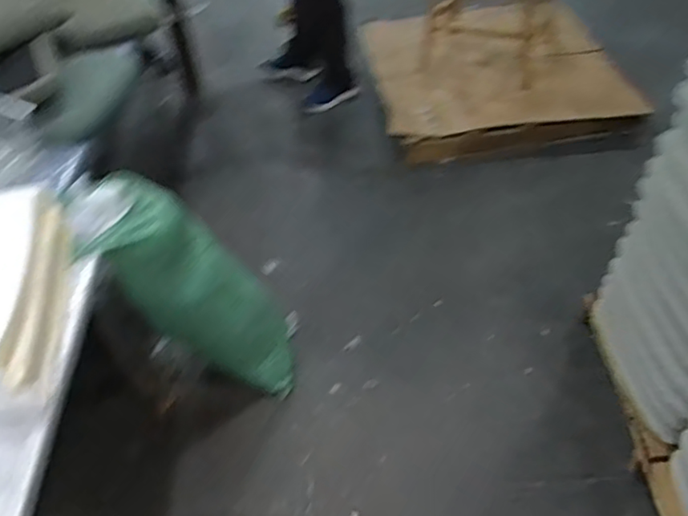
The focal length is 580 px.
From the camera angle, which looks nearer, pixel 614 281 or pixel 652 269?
pixel 652 269

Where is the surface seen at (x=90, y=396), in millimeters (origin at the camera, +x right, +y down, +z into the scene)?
(-663, 360, 1522)

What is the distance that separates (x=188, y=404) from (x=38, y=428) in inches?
25.50

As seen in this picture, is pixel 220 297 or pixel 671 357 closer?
pixel 671 357

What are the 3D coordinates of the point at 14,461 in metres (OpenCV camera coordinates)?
(-0.523, 0.324, 0.928)

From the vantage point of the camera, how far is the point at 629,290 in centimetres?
141.1

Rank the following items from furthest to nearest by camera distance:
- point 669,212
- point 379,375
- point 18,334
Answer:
point 379,375 > point 669,212 > point 18,334

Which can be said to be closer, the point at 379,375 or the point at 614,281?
the point at 614,281

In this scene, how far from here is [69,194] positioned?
1.329 metres

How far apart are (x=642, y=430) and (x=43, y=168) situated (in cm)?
163.9

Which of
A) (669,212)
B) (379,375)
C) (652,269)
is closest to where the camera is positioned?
(669,212)

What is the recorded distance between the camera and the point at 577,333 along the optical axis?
1671 mm

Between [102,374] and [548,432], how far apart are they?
1189 mm

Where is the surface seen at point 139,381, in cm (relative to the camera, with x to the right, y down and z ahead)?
(-55.7, 33.5, 158.4)

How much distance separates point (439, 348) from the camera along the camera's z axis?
166.5 cm

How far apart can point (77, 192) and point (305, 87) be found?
5.224 ft

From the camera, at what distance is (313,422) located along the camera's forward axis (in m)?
1.600

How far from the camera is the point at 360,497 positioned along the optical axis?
4.864 feet

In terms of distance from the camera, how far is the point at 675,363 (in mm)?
1233

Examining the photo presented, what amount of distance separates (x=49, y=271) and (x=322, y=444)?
2.698ft

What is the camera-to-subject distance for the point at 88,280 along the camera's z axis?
1214 mm

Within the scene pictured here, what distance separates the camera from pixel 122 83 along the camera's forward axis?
170.8cm

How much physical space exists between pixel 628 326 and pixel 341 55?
167.0 centimetres
